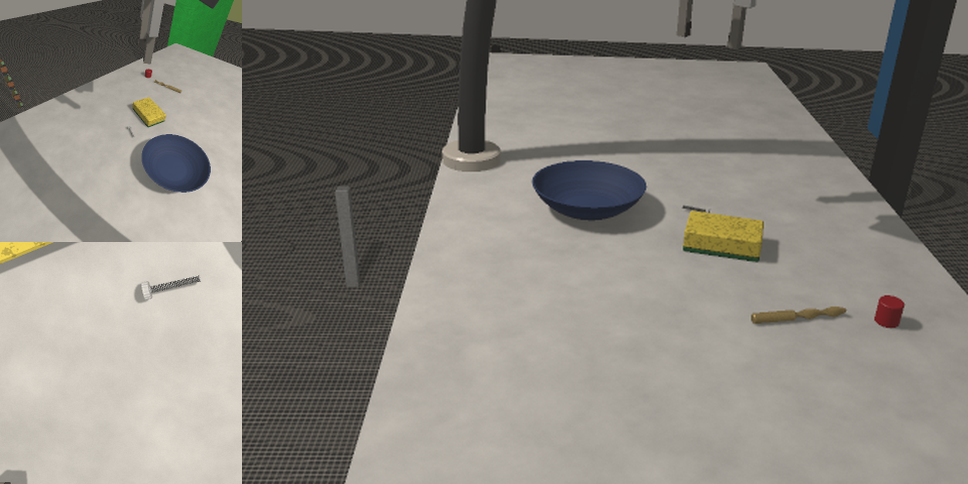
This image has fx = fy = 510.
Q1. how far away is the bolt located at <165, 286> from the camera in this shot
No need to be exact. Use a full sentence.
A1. Along the camera's viewing axis, the bolt located at <165, 286> is 34 cm out.

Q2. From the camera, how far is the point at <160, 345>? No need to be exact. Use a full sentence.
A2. As far as I can tell, the point at <160, 345> is 36 cm from the camera.

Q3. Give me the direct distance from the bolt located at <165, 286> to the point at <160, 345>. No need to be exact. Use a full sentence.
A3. From the bolt located at <165, 286> to the point at <160, 345> it is 5 cm.

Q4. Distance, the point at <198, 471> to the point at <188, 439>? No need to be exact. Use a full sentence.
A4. The distance of the point at <198, 471> from the point at <188, 439> is about 3 cm.

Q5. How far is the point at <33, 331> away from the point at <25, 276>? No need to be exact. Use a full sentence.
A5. The Euclidean distance from the point at <33, 331> to the point at <25, 276> measures 4 cm.

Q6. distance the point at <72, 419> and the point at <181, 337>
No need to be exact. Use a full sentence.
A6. In the real scene, the point at <72, 419> and the point at <181, 337> are separated by 11 cm, point to point.

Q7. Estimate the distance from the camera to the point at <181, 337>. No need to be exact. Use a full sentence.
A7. Looking through the camera, the point at <181, 337> is about 36 cm away.

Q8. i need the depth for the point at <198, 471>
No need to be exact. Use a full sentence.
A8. The photo places the point at <198, 471> at a depth of 40 cm.

